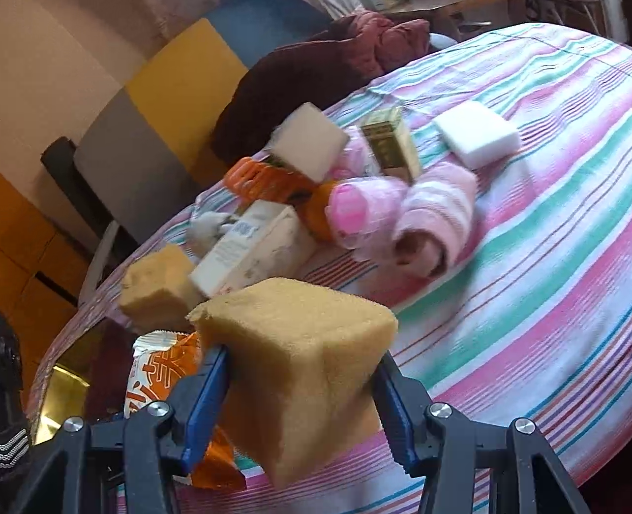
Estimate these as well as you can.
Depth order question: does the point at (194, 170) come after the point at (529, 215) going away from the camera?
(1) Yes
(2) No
(1)
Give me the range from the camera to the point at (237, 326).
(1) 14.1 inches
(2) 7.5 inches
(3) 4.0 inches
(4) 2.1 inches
(3)
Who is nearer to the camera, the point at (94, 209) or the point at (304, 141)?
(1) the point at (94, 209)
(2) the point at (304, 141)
(2)
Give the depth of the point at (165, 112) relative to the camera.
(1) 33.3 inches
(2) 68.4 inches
(1)
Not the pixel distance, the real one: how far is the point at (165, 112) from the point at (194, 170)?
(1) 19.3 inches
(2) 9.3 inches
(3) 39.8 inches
(2)
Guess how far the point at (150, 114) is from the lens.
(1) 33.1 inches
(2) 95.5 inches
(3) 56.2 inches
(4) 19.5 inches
(1)
